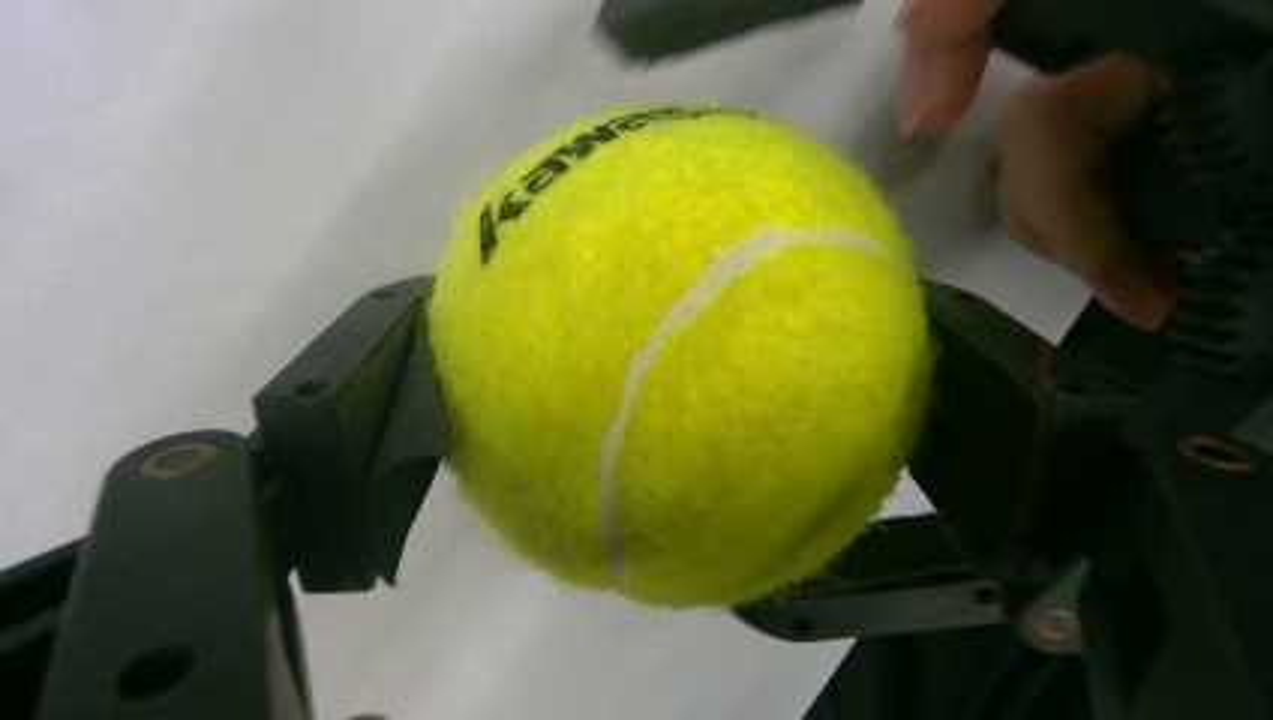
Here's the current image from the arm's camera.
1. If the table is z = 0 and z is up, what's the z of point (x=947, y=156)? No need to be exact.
Its height is 0 centimeters.
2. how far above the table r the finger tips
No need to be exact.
The drop is 6 centimeters.
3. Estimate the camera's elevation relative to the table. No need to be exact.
The camera is at 16 centimeters.
